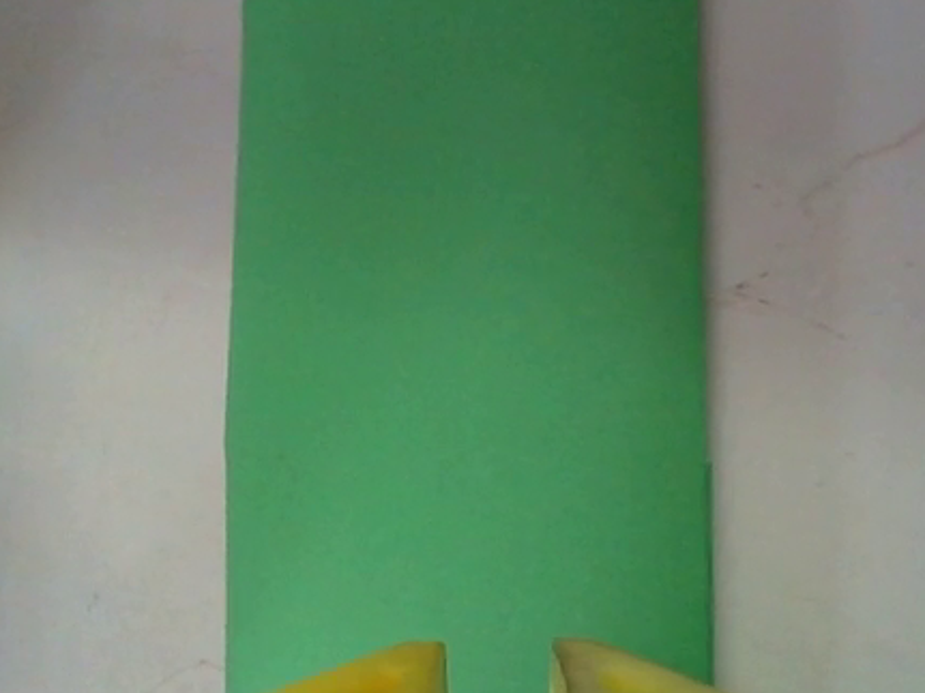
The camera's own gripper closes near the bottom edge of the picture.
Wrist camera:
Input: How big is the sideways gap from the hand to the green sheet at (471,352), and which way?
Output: Left: 5 millimeters.
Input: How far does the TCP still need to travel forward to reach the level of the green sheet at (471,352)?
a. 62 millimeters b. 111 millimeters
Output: a. 62 millimeters
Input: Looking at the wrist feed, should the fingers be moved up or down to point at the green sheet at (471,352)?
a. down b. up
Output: b. up
